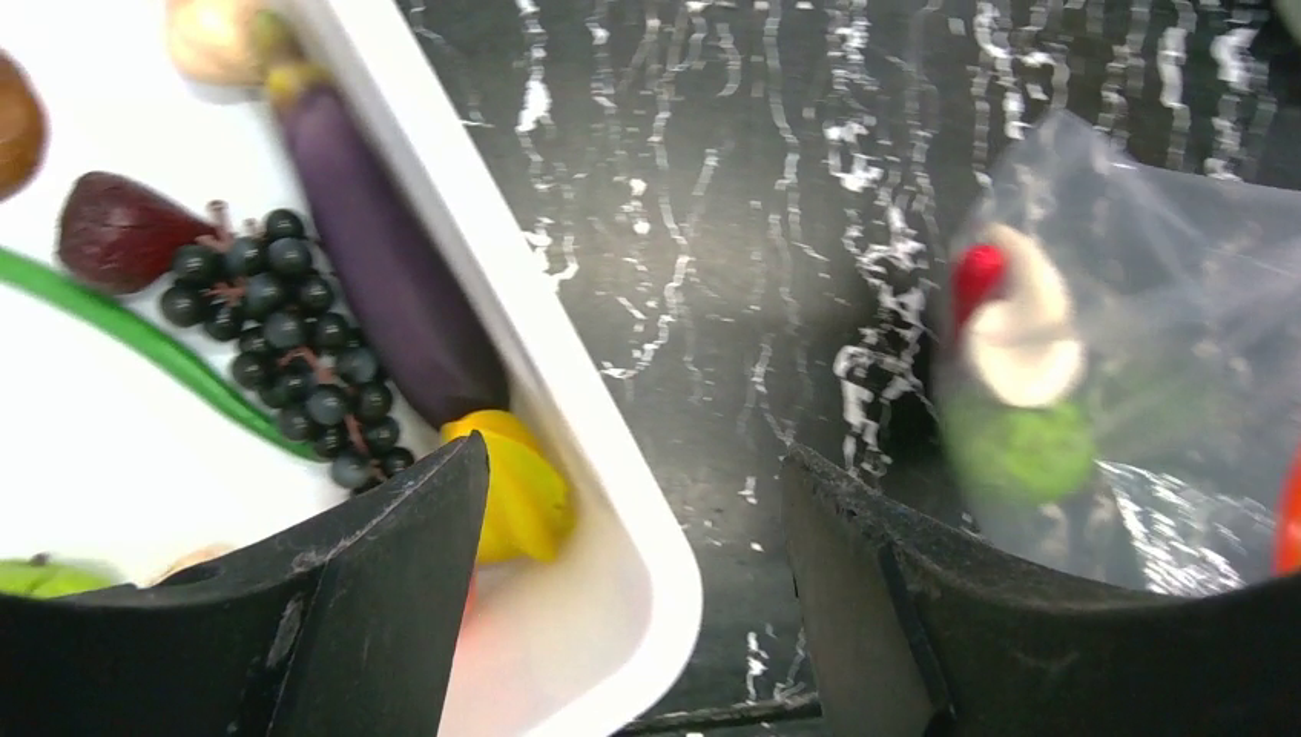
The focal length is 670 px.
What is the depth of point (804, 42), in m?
0.377
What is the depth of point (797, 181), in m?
0.381
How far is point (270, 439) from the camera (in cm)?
31.5
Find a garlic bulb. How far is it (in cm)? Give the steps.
Pixel: (209, 46)
Edges: (167, 42), (249, 42)
Apparent span = 249 - 167 = 82 px
True span: about 3.2 cm
Distance = focal length * true span / apparent span = 670 * 3.2 / 82 = 26.1 cm
